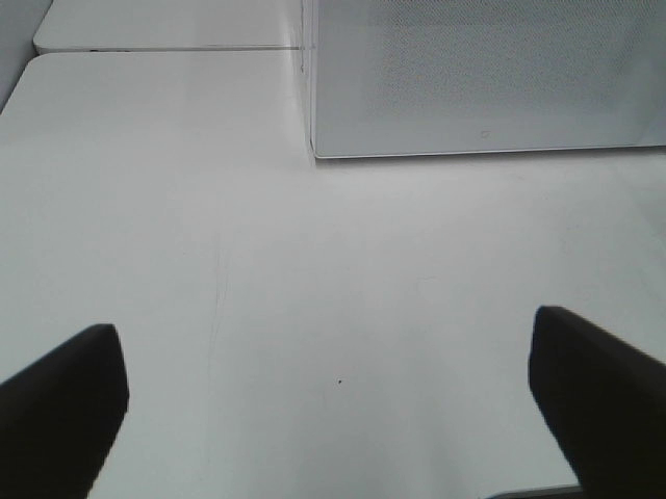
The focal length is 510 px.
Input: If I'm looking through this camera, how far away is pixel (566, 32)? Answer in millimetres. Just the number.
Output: 446
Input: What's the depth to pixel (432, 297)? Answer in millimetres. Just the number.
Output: 431
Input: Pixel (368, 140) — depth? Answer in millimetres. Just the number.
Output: 516
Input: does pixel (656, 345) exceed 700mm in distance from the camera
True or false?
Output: false
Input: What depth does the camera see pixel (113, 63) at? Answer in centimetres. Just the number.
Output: 66.1
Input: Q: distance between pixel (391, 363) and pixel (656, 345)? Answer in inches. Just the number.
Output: 8.3
